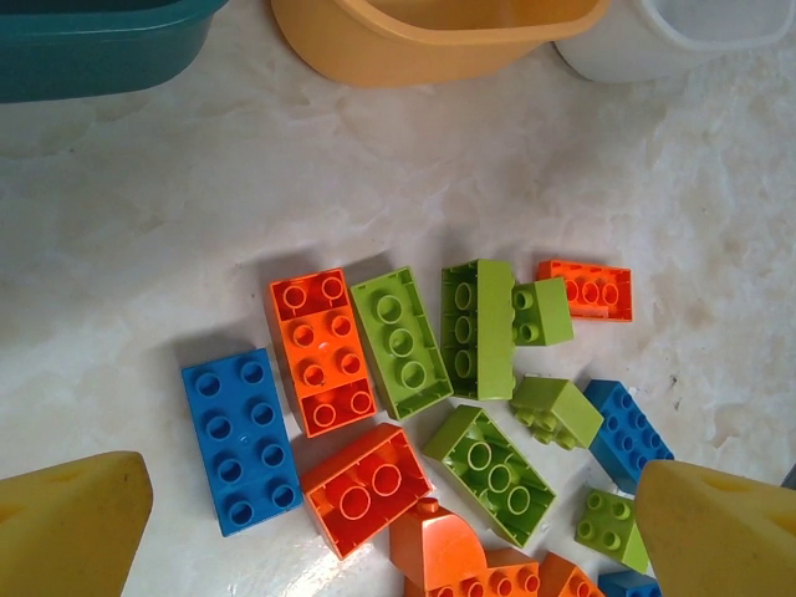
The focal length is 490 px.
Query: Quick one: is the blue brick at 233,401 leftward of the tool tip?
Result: Yes.
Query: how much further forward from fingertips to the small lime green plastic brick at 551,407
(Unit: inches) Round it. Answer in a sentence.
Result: The approach depth from the fingertips to the small lime green plastic brick at 551,407 is about 5 in.
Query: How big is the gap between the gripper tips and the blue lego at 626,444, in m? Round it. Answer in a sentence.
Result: The straight-line distance between the gripper tips and the blue lego at 626,444 is 0.22 m.
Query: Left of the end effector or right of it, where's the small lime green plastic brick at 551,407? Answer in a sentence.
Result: Measured against the claw, the small lime green plastic brick at 551,407 lies right.
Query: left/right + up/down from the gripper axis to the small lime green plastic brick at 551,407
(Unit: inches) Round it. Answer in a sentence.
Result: The sideways and vertical offset from the gripper's axis to the small lime green plastic brick at 551,407 is 3 in to the right and 3 in down.
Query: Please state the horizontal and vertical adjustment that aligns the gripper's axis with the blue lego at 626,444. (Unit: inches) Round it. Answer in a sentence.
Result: The sideways and vertical offset from the gripper's axis to the blue lego at 626,444 is 5 in to the right and 5 in down.
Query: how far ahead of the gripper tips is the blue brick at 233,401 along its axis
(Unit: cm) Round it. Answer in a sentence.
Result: The forward distance from the fingertips along the gripper's pointing direction to the blue brick at 233,401 is 8 cm.
